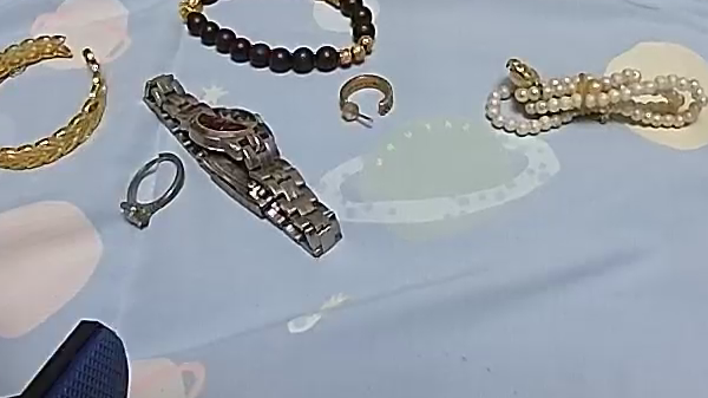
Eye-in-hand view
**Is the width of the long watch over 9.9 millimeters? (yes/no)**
yes

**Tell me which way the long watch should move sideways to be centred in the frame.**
right

